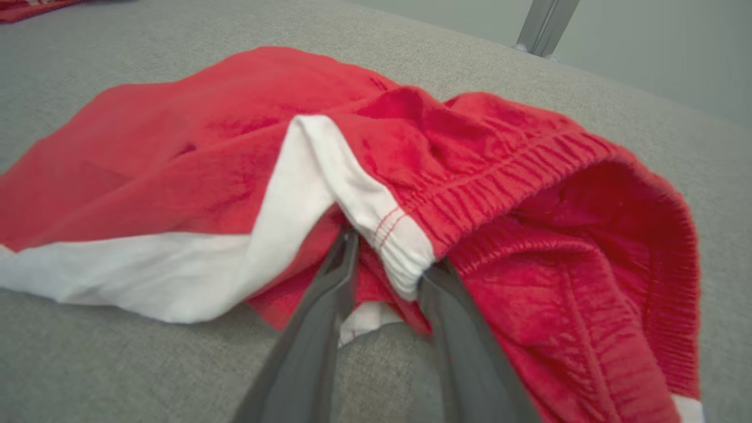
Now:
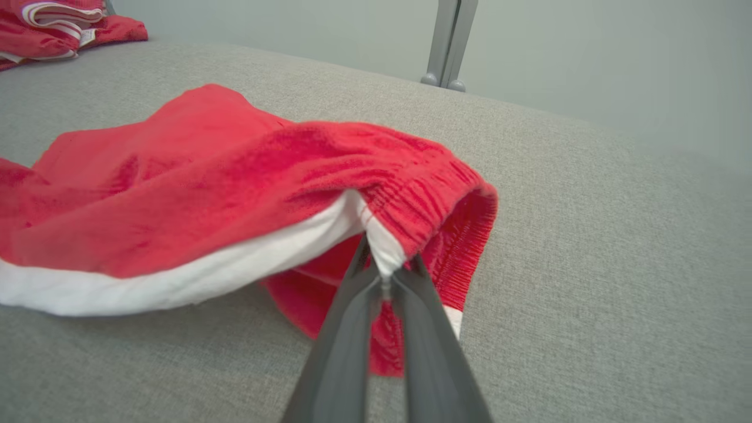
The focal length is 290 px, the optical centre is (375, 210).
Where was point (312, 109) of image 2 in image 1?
[427, 80]
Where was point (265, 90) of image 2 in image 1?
[364, 50]
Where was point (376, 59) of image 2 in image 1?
[458, 23]
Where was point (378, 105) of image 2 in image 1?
[507, 81]
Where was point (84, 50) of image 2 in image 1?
out of view
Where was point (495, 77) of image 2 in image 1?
[601, 56]
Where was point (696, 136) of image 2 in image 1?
out of view
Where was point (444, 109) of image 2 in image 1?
[588, 94]
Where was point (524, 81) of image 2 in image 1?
[636, 65]
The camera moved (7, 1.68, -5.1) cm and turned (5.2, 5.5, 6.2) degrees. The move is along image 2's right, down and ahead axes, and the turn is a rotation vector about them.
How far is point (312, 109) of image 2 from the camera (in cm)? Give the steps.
Same point in image 1: (427, 80)
Lens distortion: small
Without the rotation = (427, 80) rotated by (-5.2, -5.5, -6.2) degrees = (385, 108)
Disparity in x = 385 - 312 = 73 px
Pixels from centre = 385 - 375 = 10 px
Depth = (focal length * move right - pixels from centre * move ahead) / disparity = (290 * 7 - 10 * (-5.1)) / 73 = (2030 - (-51)) / 73 = 2081 / 73 = 28.5 cm
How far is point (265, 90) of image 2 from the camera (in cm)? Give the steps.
Same point in image 1: (364, 50)
Lens distortion: small
Without the rotation = (364, 50) rotated by (-5.2, -5.5, -6.2) degrees = (322, 85)
Disparity in x = 322 - 265 = 57 px
Pixels from centre = 322 - 375 = -53 px
Depth = (focal length * move right - pixels from centre * move ahead) / disparity = (290 * 7 - (-53) * (-5.1)) / 57 = (2030 - 270.3) / 57 = 1759.7 / 57 = 30.9 cm
